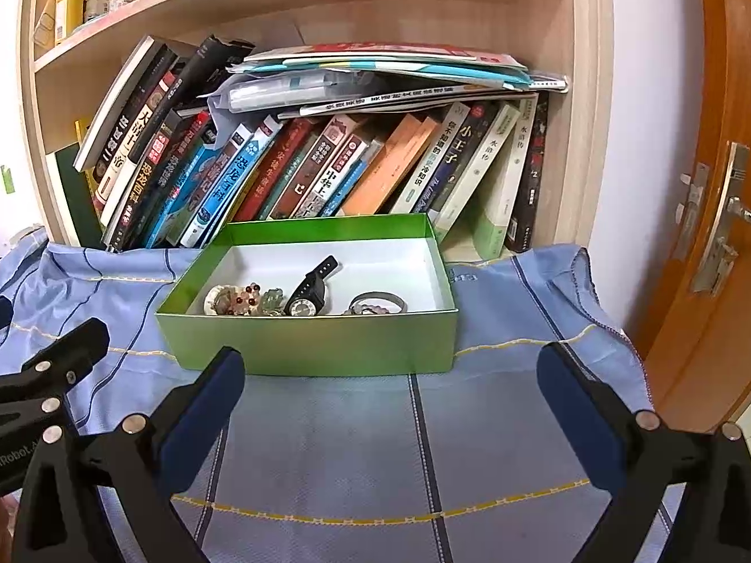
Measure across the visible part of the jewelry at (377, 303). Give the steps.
Real size ~ 6.4 cm
Endpoints: (350, 303), (406, 303)
Apparent size = 406 - 350 = 56 px
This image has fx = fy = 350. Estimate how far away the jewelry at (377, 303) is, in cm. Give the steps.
Depth = focal length * real size / apparent size = 350 * 6.4 / 56 = 40.0 cm
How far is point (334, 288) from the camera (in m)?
0.437
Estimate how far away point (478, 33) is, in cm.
49.1
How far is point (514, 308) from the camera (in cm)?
39.0
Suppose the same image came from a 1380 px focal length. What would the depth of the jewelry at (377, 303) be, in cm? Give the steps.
Depth = focal length * real size / apparent size = 1380 * 6.4 / 56 = 157.7 cm
